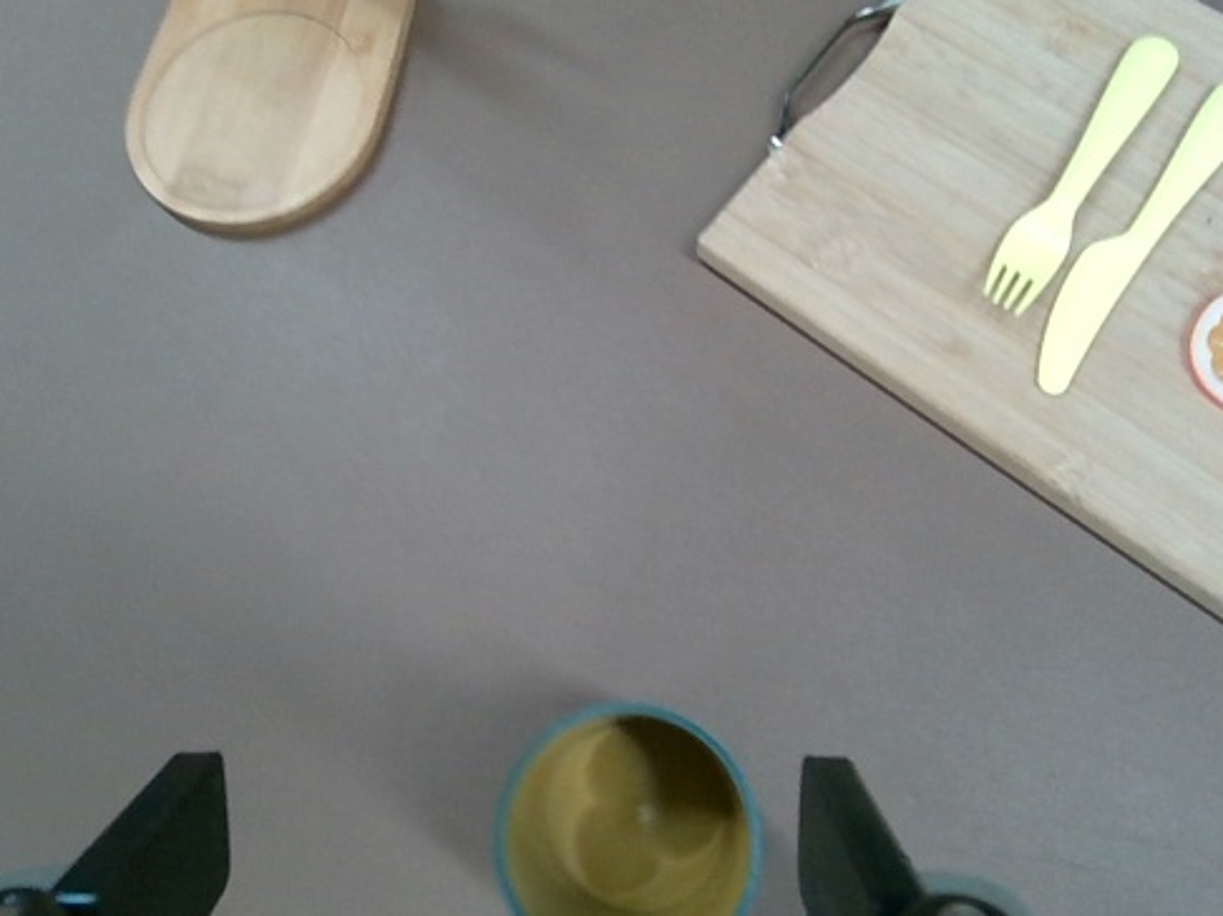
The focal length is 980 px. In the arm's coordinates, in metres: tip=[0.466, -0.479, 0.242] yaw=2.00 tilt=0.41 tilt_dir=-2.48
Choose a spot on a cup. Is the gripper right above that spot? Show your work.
Cup: pixel (630, 841)
Going straight down, the gripper lands at: (611, 777)
Error right in the picture ~ 0.007 m
Error up in the picture ~ -0.024 m
Picture right, in the arm's axes = (cos(yaw), sin(yaw)) = (cos(2.00), sin(2.00)) = (-0.416, 0.909)
Picture up, in the arm's axes = (-sin(yaw), cos(yaw)) = (-0.909, -0.416)
Move = error right * picture right + error up * picture up = 0.007 * (-0.416, 0.909) + (-0.024) * (-0.909, -0.416) = (0.019, 0.016) m
Goal = tip + move = (0.466, -0.479) + (0.019, 0.016) = (0.485, -0.463) m
Length of the move = sqrt(0.019**2 + 0.016**2) = 0.025 m
Lined up (within 0.02 m)? 0.025 >= 0.02, so no
